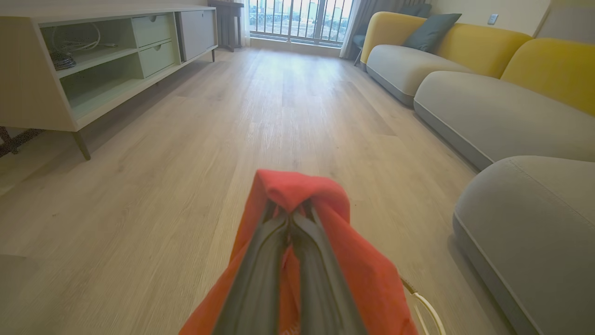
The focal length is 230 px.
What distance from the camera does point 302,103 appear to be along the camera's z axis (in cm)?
174.8

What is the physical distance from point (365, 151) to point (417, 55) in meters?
1.44

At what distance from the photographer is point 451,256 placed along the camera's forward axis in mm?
719

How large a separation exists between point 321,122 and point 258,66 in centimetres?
152.5

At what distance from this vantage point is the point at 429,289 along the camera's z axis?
0.62m

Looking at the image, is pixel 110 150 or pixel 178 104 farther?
pixel 178 104

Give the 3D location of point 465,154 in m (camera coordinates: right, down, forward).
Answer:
(0.947, -0.034, 1.235)

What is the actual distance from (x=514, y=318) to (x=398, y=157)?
820mm

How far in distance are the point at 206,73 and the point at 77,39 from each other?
3.939 feet

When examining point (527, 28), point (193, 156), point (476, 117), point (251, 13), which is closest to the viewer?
point (193, 156)

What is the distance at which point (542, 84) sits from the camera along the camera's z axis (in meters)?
1.38

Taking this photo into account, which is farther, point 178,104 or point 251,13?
point 251,13

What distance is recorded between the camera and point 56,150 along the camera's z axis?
95.1 centimetres

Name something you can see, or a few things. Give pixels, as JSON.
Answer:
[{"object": "low pale cabinet", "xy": [83, 70]}]

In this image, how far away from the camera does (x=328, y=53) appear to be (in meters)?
3.82

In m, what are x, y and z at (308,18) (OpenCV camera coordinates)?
(0.234, -2.425, 3.844)

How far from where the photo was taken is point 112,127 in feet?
3.79

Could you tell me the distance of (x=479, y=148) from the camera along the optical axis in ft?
3.72
